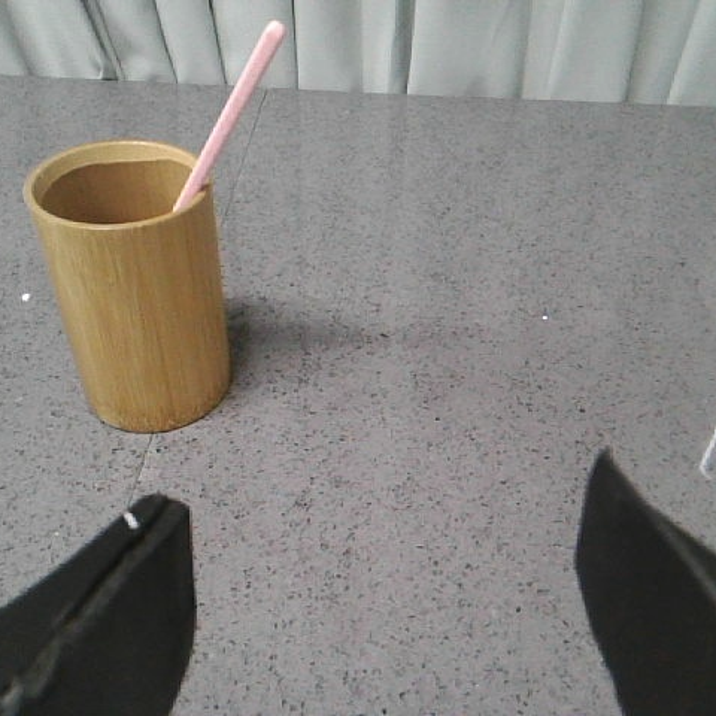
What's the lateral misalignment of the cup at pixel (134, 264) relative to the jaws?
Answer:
It's 4.2 inches left.
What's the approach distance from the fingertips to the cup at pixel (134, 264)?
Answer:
It's 8.6 inches.
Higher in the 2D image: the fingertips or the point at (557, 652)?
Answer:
In the 2D image, the fingertips appear higher than the point at (557, 652).
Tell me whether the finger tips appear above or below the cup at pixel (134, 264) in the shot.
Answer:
The finger tips appear below the cup at pixel (134, 264) in the shot.
